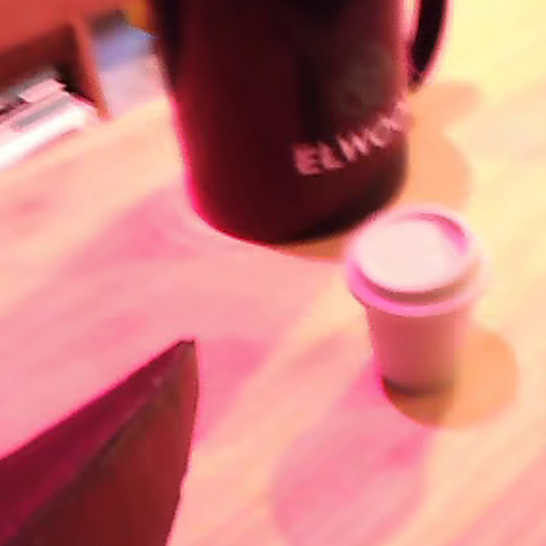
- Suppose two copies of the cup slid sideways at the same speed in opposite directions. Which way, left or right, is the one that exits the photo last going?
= left
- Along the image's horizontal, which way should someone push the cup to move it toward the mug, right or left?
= left
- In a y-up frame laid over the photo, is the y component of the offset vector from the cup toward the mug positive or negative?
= positive
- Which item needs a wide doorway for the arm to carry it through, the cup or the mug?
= the mug
